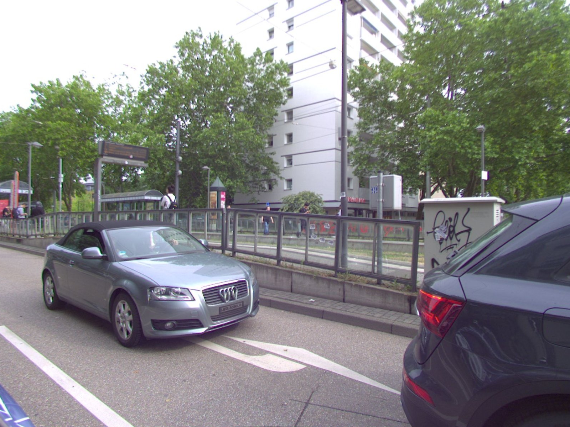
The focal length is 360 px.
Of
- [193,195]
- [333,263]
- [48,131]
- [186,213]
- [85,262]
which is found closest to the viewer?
[85,262]

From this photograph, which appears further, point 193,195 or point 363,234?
point 193,195

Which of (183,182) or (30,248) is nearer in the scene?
(30,248)

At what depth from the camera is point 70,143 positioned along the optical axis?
40575mm

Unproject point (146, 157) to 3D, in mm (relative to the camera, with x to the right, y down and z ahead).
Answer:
(-4890, -1919, 12408)

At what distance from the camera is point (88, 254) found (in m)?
4.44

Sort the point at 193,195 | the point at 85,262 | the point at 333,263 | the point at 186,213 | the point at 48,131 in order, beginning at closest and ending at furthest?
the point at 85,262, the point at 333,263, the point at 186,213, the point at 48,131, the point at 193,195

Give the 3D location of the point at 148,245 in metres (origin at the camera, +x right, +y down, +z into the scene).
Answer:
(-2.23, 0.51, 5.74)

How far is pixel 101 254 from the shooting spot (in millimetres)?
4363

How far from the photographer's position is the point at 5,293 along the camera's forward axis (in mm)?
6877

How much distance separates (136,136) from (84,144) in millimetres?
11290

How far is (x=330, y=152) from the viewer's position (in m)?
39.8

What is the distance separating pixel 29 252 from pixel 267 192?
33571mm

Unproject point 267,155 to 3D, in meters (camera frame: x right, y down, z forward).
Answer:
(-2.13, -6.77, 42.50)

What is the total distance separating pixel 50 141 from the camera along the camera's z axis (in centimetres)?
4253

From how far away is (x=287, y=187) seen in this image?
145 feet

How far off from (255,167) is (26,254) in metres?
28.2

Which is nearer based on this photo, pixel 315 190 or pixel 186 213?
pixel 186 213

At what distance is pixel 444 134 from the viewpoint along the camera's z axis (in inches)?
976

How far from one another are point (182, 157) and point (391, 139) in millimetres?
23534

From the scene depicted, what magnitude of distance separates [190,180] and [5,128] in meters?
29.0

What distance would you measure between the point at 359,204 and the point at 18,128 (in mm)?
45712

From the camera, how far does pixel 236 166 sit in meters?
36.8
